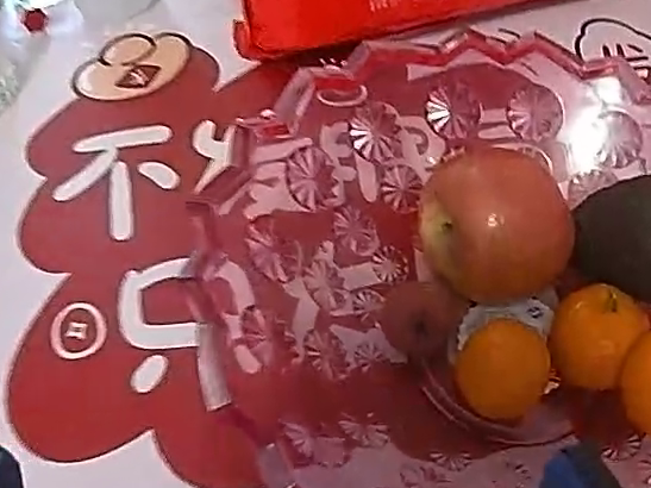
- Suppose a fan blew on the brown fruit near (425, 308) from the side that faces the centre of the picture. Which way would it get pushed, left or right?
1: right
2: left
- 1
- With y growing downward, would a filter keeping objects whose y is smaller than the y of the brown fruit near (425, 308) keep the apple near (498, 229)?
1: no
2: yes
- 2
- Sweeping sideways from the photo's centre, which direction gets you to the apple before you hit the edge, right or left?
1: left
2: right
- 2
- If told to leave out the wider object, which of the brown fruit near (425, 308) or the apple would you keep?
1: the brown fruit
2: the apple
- 1
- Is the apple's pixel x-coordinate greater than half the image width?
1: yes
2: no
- 1
